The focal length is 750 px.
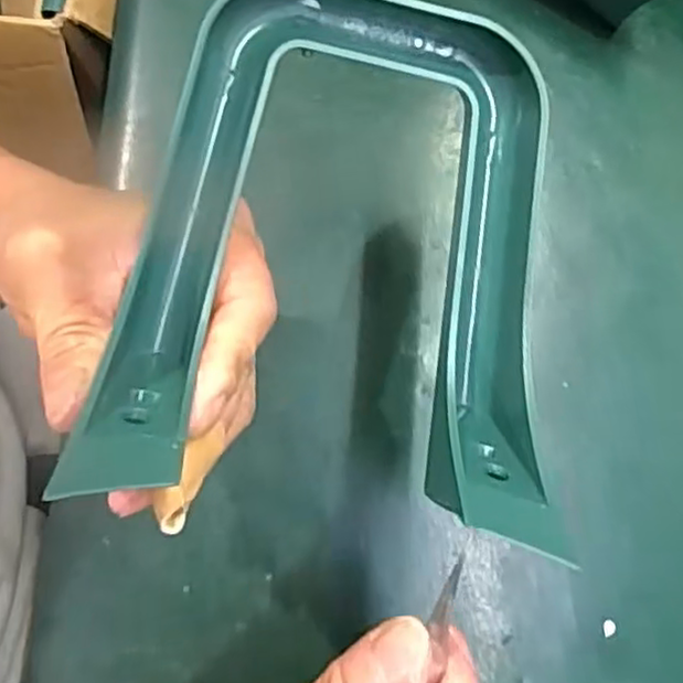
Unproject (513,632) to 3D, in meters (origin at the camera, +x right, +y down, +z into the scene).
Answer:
(0.068, 0.112, 0.312)

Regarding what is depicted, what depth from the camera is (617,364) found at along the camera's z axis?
0.329 metres

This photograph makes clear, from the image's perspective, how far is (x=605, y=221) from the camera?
34.0cm

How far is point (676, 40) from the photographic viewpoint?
0.351 meters

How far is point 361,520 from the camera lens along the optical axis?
316 millimetres

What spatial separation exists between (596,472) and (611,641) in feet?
0.211

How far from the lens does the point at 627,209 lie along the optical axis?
0.342 metres

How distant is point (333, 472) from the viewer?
1.047ft

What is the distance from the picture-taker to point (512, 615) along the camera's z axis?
31.2 centimetres

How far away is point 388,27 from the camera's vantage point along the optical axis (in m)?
0.235

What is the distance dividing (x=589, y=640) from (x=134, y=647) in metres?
0.179

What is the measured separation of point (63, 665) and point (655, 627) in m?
0.233

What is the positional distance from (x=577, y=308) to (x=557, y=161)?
68mm

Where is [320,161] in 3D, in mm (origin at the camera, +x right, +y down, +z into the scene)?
(-10, -86, 340)

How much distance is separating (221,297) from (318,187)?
0.448ft

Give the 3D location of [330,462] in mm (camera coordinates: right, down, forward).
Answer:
(-4, 48, 319)

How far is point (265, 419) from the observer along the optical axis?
319mm
